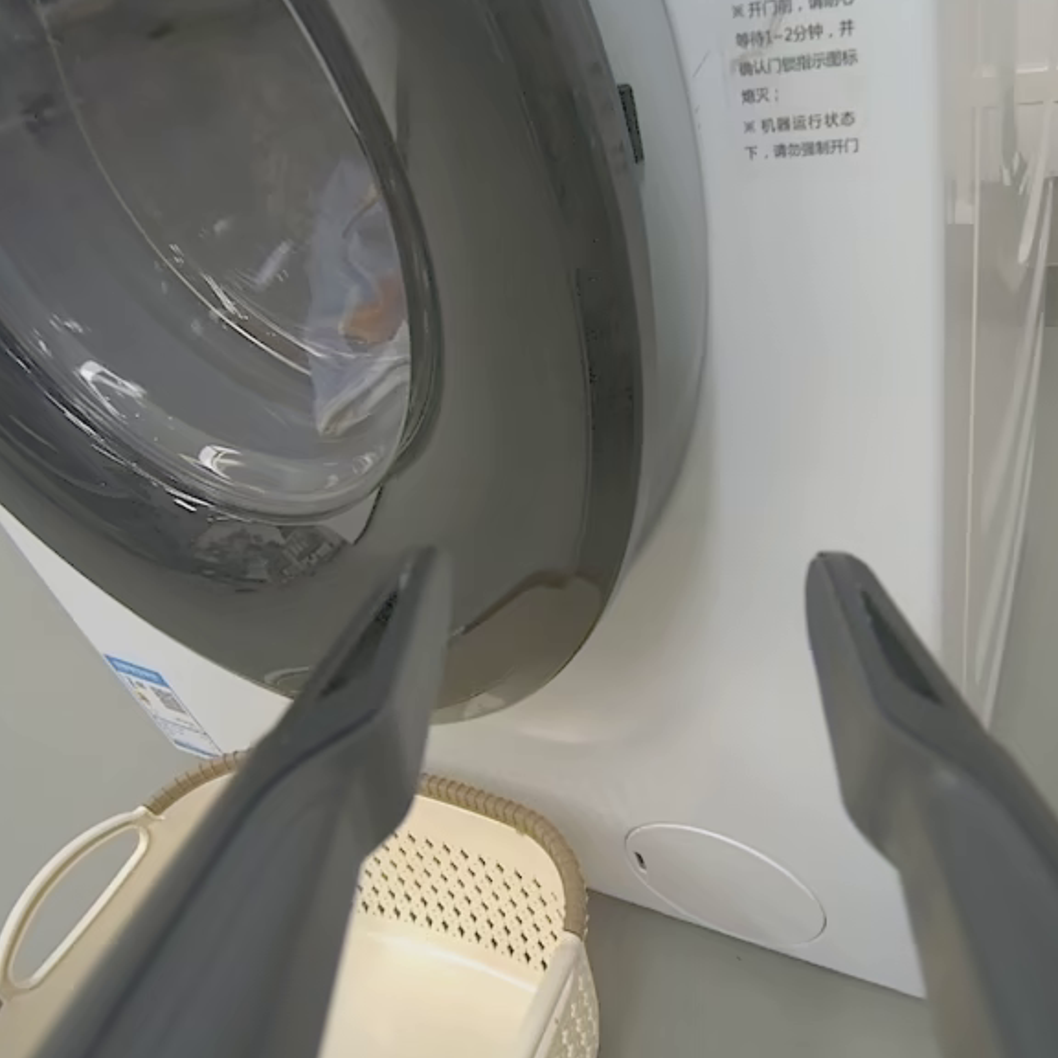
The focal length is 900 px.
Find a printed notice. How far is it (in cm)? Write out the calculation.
Position in the image: (794, 37)
Opposite edges: (730, 58), (862, 58)
Apparent size = 862 - 730 = 132 px
Real size ≈ 3.0 cm
Distance = focal length × real size / apparent size = 900 × 3.0 / 132 = 20.5 cm
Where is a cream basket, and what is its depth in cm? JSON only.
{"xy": [460, 1011], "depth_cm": 49.5}
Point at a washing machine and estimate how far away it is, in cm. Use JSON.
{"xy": [443, 46], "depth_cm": 18.8}
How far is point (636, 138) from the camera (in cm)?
21.7
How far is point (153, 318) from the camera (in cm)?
44.9
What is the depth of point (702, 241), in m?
0.244
